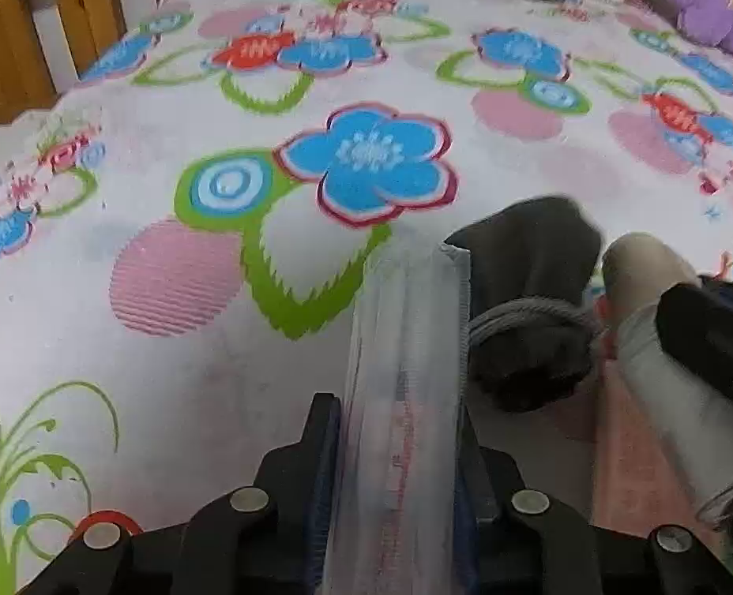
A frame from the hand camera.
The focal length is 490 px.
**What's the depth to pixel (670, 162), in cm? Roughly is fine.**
24 cm, roughly.

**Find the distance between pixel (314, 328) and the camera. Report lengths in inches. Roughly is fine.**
7 in.

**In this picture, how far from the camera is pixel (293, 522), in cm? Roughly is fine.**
Estimated at 8 cm.

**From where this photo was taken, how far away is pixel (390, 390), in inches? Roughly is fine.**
Its depth is about 4 in.

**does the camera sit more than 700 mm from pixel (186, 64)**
nope

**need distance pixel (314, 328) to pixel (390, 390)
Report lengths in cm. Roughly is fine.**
Roughly 6 cm.

